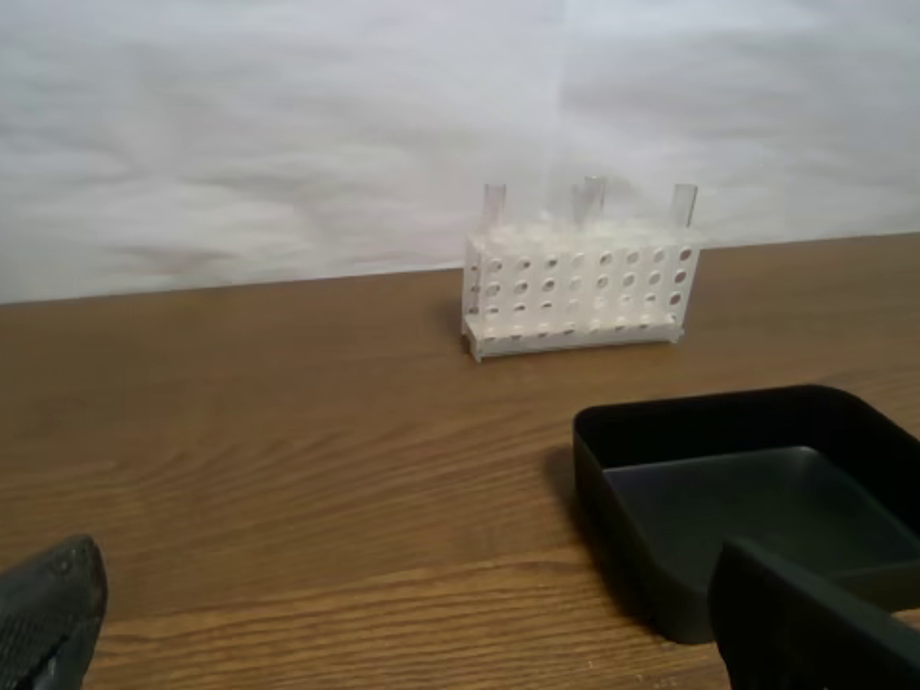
(1) Determine how far the end effector tips are from the black tray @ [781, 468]. Report lengths in inches. Return JSON.
Solution: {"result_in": 14.5}
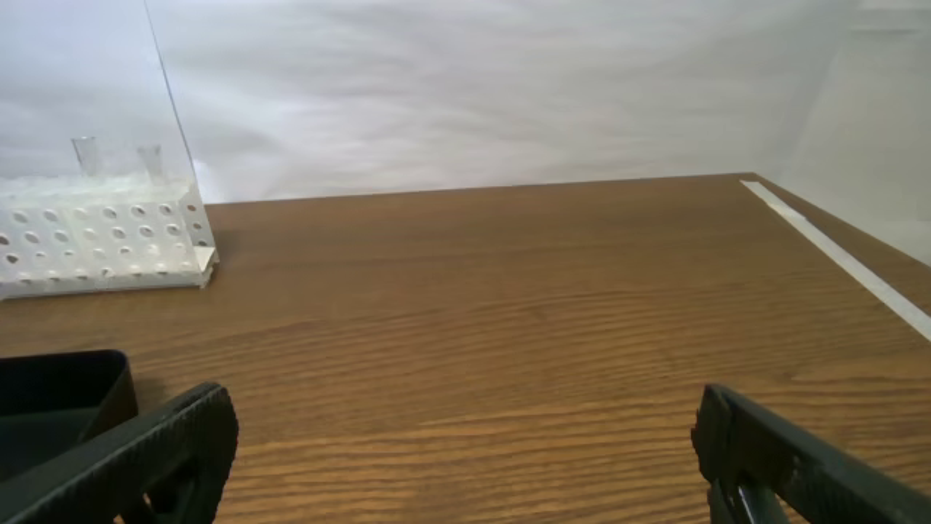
(2) Determine how far the end effector tips are from the black tray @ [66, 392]. Report lengths in inches. Return JSON.
Solution: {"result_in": 13.2}
